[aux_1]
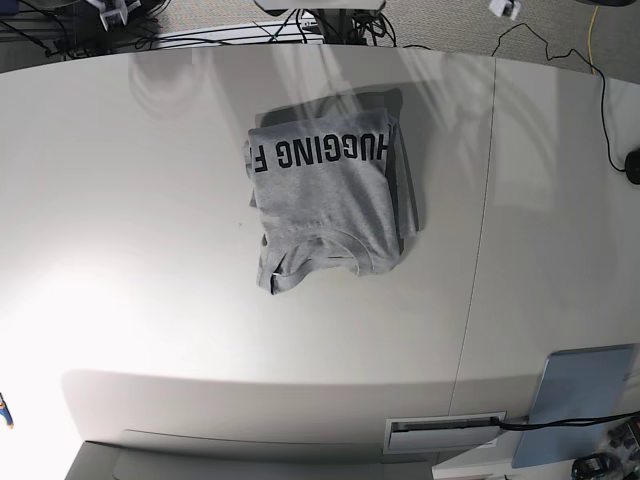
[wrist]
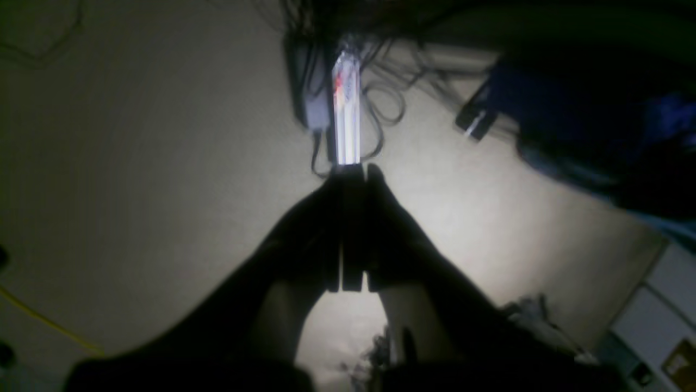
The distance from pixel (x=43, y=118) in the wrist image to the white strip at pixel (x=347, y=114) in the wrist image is 63.8 cm.
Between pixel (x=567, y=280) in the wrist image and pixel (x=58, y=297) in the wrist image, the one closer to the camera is pixel (x=58, y=297) in the wrist image.
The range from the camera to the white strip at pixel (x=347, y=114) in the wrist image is 72.4 cm.
